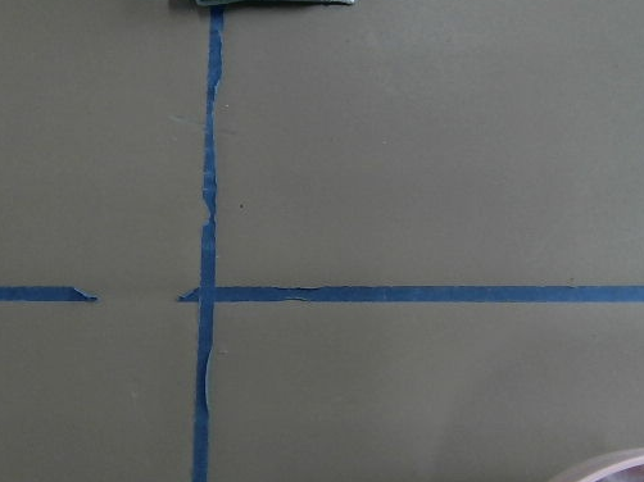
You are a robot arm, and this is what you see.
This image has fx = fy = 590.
Q: Quick sanity check: the spot at x=495, y=289 more than 300 mm out from the camera?
A: Yes
Q: distance camera the spot at x=583, y=310
[mm] Tell me briefly.
A: In camera coordinates, the spot at x=583, y=310 has a depth of 361 mm.
Q: So how far away from us is the spot at x=454, y=22 in this picture, in mm? Tell me briefly.
A: Relative to the camera, the spot at x=454, y=22 sits at a depth of 387 mm.
Q: Taking depth into account, what's the distance between the spot at x=330, y=239 and the spot at x=152, y=349, in mm? Tell me briefly.
A: Going straight from the spot at x=330, y=239 to the spot at x=152, y=349 covers 137 mm.
